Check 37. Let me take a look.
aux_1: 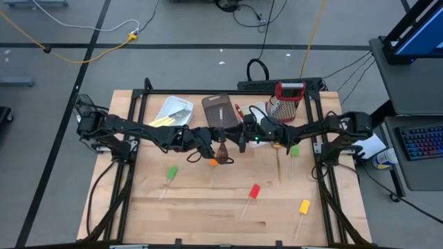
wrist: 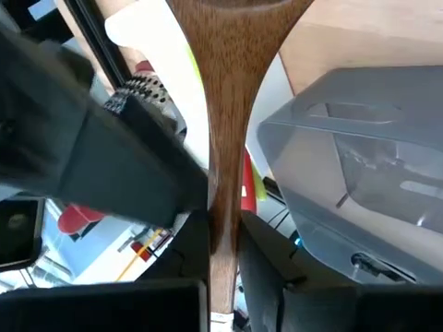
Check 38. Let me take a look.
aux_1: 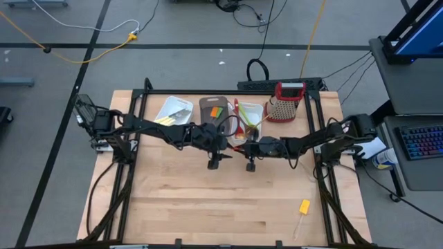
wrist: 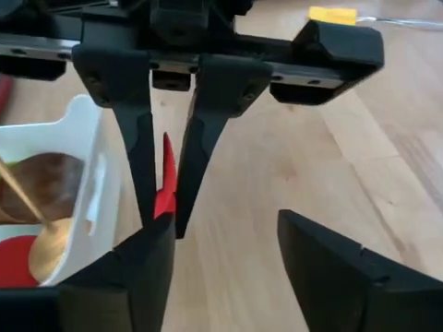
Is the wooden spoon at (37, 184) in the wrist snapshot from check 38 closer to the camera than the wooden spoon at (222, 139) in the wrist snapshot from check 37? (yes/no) No
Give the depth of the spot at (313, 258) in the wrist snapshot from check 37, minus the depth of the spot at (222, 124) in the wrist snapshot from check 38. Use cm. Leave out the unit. -5.9
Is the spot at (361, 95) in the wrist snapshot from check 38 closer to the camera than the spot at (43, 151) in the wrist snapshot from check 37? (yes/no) No
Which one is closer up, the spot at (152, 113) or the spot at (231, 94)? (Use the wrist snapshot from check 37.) spot at (231, 94)
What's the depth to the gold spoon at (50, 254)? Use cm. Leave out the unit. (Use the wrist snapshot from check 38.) 18.6
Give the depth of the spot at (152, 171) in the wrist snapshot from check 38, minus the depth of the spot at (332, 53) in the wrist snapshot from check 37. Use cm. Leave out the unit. -11.7
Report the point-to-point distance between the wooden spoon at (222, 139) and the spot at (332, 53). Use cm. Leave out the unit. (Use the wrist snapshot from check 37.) 19.7
